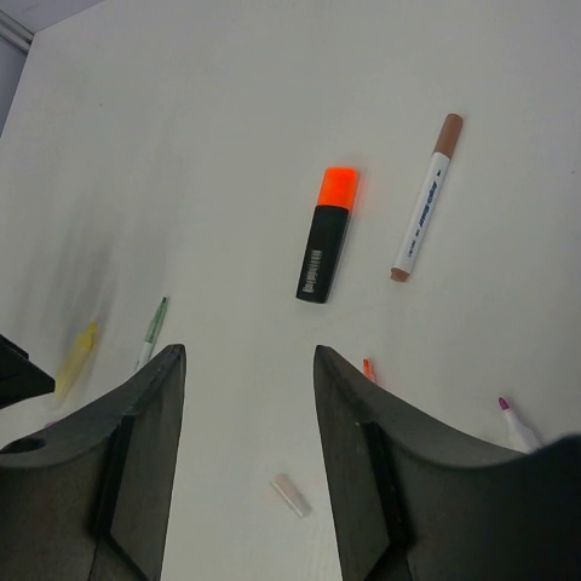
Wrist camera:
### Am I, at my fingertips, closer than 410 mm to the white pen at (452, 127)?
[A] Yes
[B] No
[A]

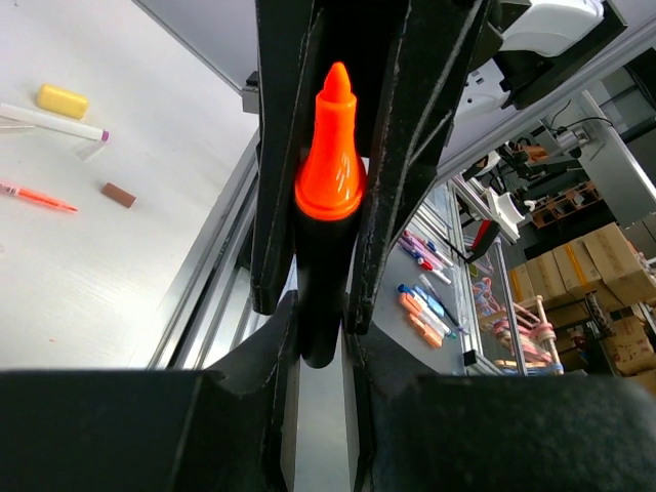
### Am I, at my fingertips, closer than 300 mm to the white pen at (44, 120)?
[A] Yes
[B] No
[B]

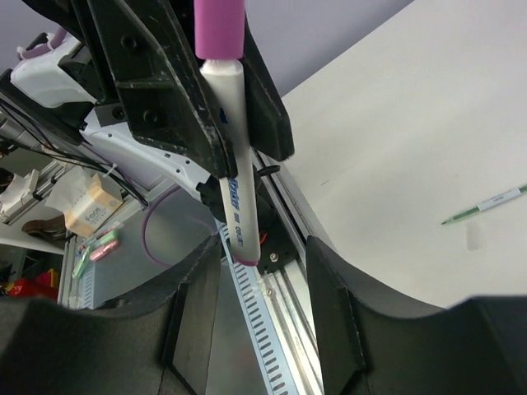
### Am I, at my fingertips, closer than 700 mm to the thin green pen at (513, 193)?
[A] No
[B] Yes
[B]

